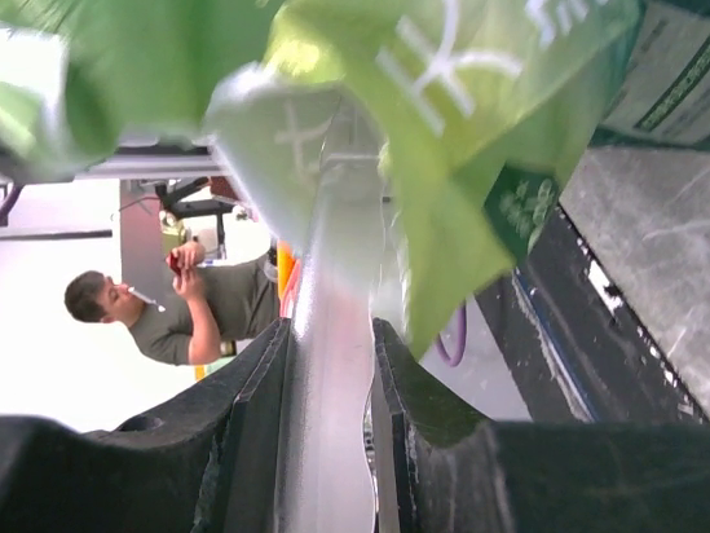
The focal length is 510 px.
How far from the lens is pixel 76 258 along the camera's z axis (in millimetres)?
3246

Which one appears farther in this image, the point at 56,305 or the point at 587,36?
the point at 56,305

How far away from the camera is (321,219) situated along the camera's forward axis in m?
0.150

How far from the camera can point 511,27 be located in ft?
0.399

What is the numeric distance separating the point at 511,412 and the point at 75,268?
133.85 inches

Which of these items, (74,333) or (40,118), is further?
(74,333)

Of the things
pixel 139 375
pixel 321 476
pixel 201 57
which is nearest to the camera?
pixel 321 476

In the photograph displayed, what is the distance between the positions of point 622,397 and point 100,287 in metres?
2.002

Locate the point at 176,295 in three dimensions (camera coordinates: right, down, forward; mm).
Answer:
(-736, 120, 2088)

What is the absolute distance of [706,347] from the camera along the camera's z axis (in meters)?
0.221

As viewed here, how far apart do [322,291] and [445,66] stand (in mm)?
65

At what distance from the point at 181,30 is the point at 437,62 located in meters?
0.072

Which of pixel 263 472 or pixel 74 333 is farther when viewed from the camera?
pixel 74 333

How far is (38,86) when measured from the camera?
124mm

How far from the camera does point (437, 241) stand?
4.93 inches

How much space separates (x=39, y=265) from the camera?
124.59 inches

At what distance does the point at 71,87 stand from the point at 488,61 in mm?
104

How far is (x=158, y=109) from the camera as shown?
5.66 inches

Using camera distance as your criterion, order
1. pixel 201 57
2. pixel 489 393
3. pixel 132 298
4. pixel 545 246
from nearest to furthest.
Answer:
pixel 201 57, pixel 545 246, pixel 489 393, pixel 132 298

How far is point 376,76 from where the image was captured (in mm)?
121

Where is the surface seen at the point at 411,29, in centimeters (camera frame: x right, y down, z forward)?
(1.4, -5.7, 12.2)

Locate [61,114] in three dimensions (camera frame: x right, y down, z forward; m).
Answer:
(-0.073, -0.038, 0.124)
